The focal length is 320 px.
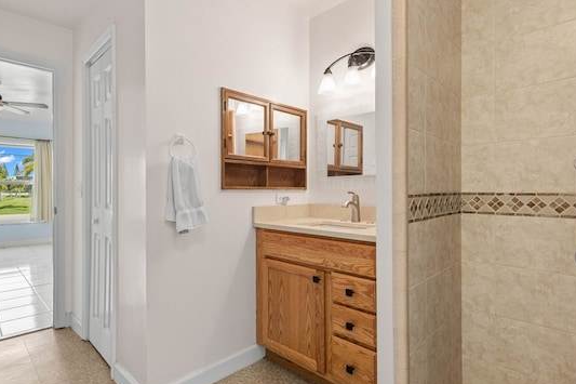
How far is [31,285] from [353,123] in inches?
162

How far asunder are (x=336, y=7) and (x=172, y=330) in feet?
8.24

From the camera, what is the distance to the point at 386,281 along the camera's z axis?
1.26m

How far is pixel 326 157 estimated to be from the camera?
2.55 metres

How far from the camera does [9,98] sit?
466 cm

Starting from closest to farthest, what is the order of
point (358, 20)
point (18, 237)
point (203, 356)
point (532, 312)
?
point (532, 312), point (203, 356), point (358, 20), point (18, 237)

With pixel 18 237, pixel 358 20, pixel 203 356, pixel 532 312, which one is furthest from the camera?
pixel 18 237

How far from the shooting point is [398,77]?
1.23 metres

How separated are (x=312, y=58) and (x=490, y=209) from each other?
68.4 inches

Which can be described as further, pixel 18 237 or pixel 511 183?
pixel 18 237

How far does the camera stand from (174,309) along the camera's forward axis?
173 cm

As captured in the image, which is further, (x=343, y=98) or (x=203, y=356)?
(x=343, y=98)

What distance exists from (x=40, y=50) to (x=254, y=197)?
6.84ft

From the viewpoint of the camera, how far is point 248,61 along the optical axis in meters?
2.16

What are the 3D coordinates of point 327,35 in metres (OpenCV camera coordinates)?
(0.31, -1.23, 2.55)

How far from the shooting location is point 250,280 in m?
2.16

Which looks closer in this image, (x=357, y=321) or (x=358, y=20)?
(x=357, y=321)

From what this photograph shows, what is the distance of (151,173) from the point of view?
1.65 m

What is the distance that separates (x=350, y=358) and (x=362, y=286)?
389 millimetres

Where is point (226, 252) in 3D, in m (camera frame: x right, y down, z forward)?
(-0.39, 0.38, 2.00)

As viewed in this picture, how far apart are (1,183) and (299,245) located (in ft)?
23.9

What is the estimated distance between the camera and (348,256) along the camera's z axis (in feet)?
5.43

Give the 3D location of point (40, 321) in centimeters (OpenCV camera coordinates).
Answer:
(-215, 113, 272)
